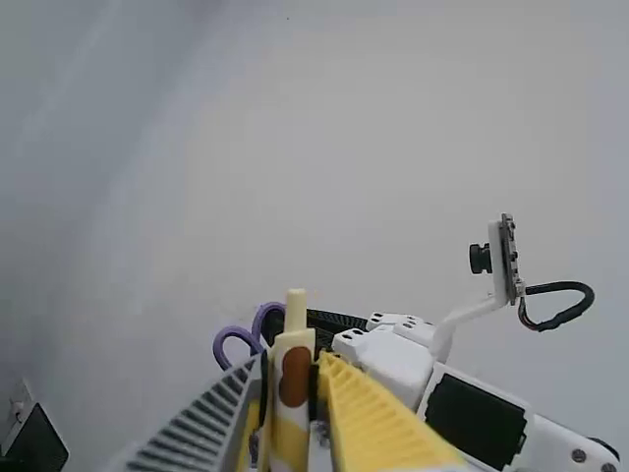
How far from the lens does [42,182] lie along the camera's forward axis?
5.588 feet

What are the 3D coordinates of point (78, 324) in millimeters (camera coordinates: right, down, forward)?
(-729, 298, 1448)

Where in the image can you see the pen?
(293, 379)

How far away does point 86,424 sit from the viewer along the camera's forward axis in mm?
1270

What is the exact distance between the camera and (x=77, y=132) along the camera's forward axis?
1.647 meters

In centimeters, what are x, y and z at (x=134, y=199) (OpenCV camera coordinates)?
(-55.5, -10.5, 146.1)

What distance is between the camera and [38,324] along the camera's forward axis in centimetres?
157.9

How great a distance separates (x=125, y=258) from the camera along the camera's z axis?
1.407 meters

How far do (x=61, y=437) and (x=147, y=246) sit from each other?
616 mm

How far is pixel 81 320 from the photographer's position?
1.443m

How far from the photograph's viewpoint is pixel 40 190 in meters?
1.708

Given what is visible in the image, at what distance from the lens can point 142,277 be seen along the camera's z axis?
1332 mm

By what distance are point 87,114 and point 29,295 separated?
27.51 inches

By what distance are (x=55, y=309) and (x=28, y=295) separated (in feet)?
0.690

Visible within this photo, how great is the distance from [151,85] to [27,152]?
587 mm
